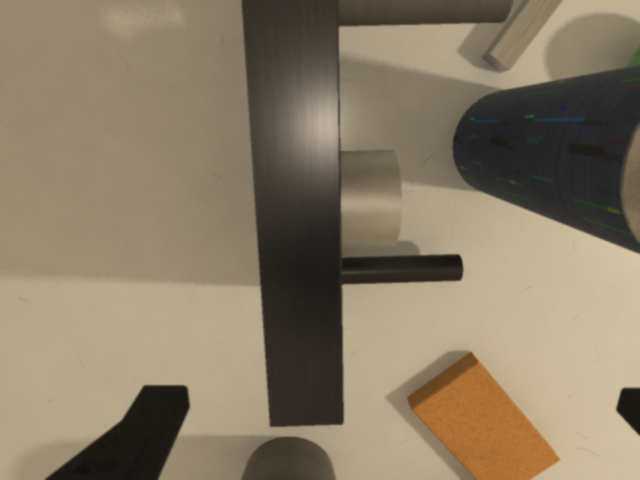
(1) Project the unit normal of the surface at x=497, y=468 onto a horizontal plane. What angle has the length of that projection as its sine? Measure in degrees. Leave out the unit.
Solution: 0
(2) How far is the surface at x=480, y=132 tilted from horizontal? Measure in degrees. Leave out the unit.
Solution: 90
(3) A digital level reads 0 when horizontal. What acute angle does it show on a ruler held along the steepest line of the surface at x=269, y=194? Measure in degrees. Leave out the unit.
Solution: 0
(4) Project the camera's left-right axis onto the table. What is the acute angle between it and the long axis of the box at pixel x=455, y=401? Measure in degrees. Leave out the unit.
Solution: 50
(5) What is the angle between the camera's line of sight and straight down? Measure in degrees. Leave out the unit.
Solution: 15
